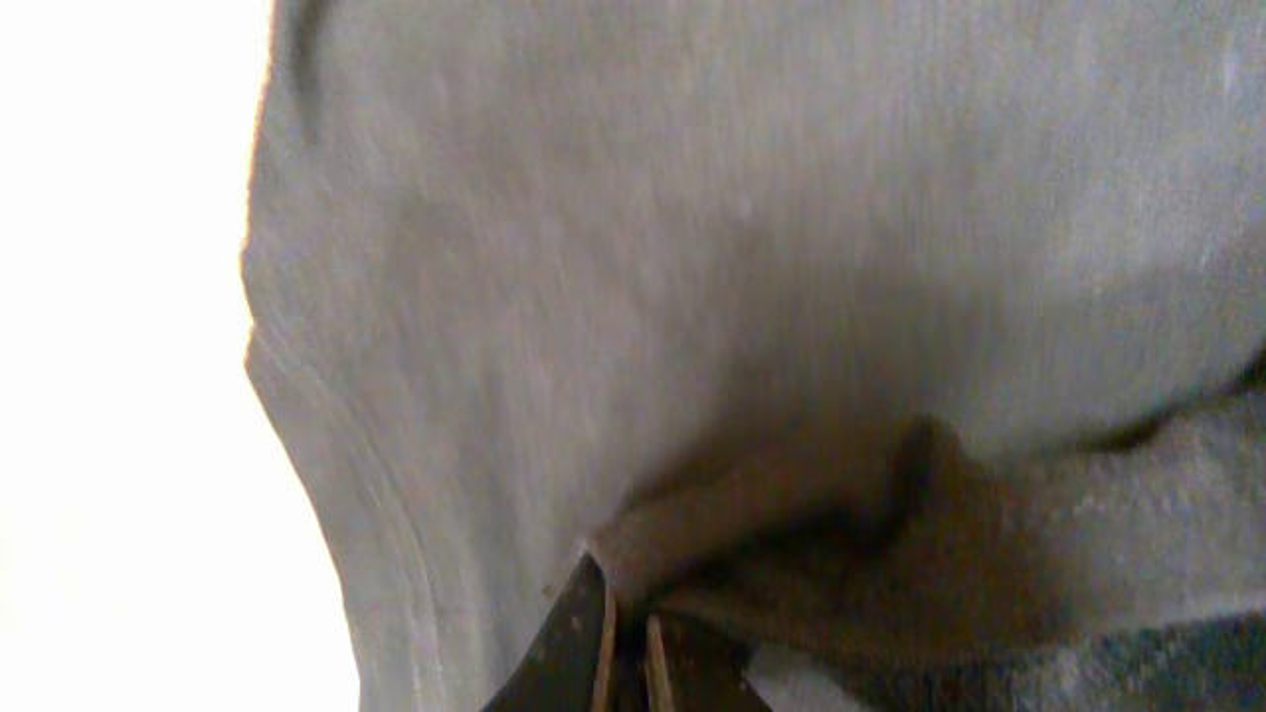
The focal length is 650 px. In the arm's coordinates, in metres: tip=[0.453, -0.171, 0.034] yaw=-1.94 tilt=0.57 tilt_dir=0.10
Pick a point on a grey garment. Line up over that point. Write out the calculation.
Grey garment: pixel (657, 226)
Where the gripper would land: (673, 541)
Gap right in the image ≈ -0.005 m
Gap up in the image ≈ 0.063 m
Image right, in the arm's axes = (cos(yaw), sin(yaw)) = (cos(-1.94), sin(-1.94)) = (-0.361, -0.933)
Image up, in the arm's axes = (-sin(yaw), cos(yaw)) = (0.933, -0.361)
Move = gap right × image right + gap up × image up = -0.005 × (-0.361, -0.933) + 0.063 × (0.933, -0.361) = (0.061, -0.018) m
Goal = tip + move = (0.453, -0.171) + (0.061, -0.018) = (0.514, -0.189) m
Length of the move = √(0.061² + (-0.018)²) = 0.064 m
Already lined up (within 0.02 m)? 0.064 ≥ 0.02, so no
